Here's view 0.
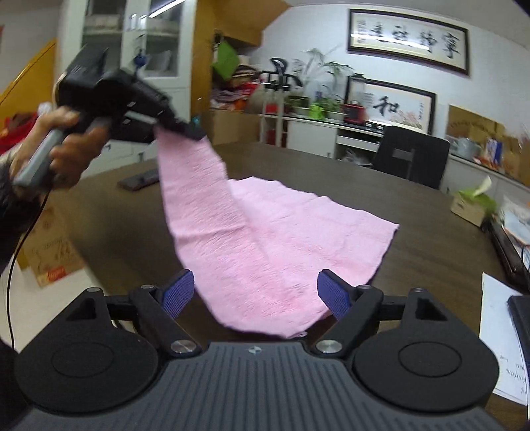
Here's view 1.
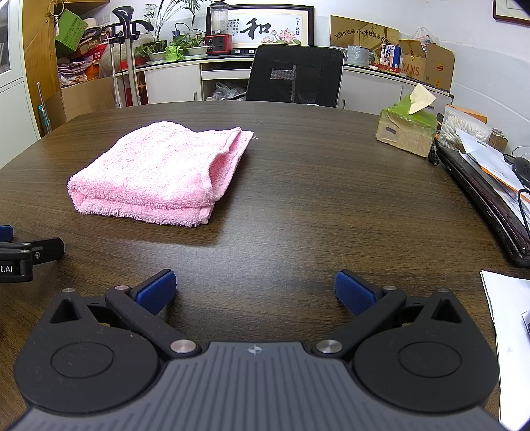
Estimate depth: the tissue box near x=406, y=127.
314 millimetres

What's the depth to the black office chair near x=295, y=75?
941 millimetres

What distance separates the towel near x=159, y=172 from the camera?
201 millimetres

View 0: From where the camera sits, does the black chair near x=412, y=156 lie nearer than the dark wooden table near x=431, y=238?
no

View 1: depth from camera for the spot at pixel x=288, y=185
243 millimetres

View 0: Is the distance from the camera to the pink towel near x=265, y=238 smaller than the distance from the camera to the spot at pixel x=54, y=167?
no

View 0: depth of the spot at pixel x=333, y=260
303 millimetres

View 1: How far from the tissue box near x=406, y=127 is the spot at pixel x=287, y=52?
836 millimetres

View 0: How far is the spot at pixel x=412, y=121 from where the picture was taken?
1715 millimetres

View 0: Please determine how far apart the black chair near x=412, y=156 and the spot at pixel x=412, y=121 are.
965 millimetres

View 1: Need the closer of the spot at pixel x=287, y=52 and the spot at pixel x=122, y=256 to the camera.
the spot at pixel x=122, y=256

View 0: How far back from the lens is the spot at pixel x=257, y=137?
2102 millimetres

